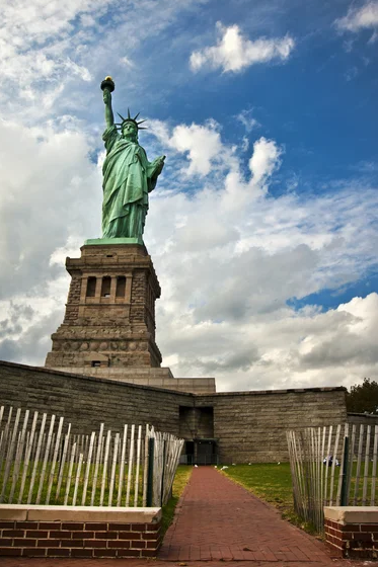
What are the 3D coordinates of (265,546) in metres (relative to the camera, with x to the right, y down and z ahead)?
(1.00, 3.45, 6.37)

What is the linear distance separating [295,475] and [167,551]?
3266mm

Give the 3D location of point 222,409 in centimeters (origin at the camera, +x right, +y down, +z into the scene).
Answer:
(189, 716, 2741)

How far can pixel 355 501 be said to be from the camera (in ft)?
20.0

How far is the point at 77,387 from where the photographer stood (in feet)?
75.0

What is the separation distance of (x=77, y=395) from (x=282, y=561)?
18.4m

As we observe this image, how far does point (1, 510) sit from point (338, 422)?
22.6 meters

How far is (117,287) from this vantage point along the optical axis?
37.3 m

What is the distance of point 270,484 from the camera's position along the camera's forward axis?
47.0ft

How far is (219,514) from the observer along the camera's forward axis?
8909 millimetres

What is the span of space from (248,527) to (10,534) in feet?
12.4

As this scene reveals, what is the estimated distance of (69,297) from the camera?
37.3 m

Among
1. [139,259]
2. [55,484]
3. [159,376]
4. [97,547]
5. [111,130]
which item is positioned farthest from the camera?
[111,130]

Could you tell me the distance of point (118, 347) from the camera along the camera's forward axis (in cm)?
3406

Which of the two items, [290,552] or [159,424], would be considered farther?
[159,424]

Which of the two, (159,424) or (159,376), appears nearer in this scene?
(159,424)

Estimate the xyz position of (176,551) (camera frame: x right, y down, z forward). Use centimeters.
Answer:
(-15, 337, 608)

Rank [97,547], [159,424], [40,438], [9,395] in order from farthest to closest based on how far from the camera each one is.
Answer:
[159,424] > [9,395] > [40,438] > [97,547]

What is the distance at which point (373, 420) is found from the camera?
31851mm

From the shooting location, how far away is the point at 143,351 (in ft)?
110

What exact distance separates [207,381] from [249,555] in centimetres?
2423

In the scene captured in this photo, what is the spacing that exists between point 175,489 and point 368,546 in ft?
26.9

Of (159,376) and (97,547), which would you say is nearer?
(97,547)
